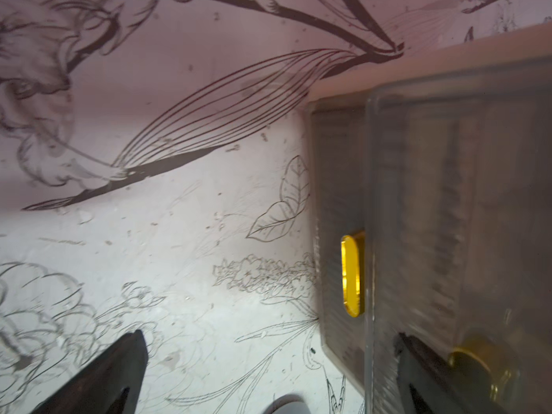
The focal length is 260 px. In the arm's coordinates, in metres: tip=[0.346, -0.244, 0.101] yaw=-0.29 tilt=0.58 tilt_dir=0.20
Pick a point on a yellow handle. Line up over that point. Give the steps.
Yellow handle: pixel (353, 289)
Where the gripper would land: (201, 257)
Offset right in the image ≈ 0.067 m
Offset up in the image ≈ -0.009 m
Image right, in the arm's axes = (cos(yaw), sin(yaw)) = (cos(-0.29), sin(-0.29)) = (0.958, -0.286)
Image up, in the arm's axes = (-sin(yaw), cos(yaw)) = (0.286, 0.958)
Move = offset right × image right + offset up × image up = 0.067 × (0.958, -0.286) + (-0.009) × (0.286, 0.958) = (0.062, -0.028) m
Target = tip + move = (0.346, -0.244) + (0.062, -0.028) = (0.408, -0.272) m
Length of the move = √(0.062² + (-0.028)²) = 0.068 m
Lined up to begin with (within 0.02 m)? 0.068 ≥ 0.02, so no
